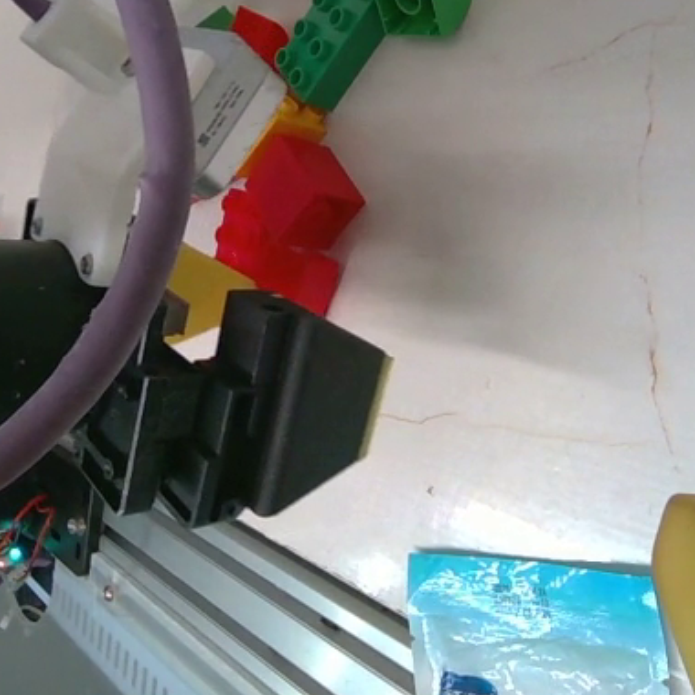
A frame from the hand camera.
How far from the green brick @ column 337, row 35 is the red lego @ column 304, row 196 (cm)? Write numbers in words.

Seven centimetres

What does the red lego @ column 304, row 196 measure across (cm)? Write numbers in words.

Four centimetres

